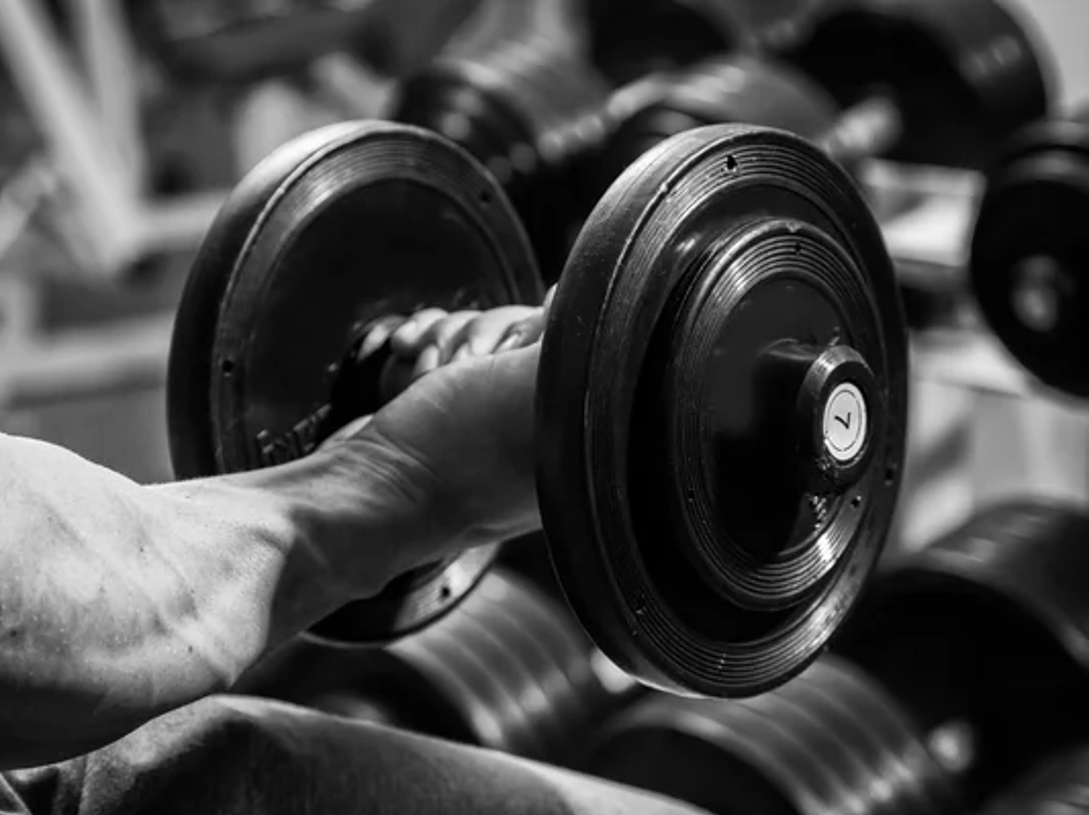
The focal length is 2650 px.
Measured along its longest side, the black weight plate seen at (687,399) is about 20.2 cm.
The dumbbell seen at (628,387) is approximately 26.9 cm in width.
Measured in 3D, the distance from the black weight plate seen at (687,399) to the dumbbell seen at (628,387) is 2.4 cm.
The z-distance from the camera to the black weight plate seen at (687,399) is 93.9 cm.
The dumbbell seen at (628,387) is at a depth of 92.9 cm.
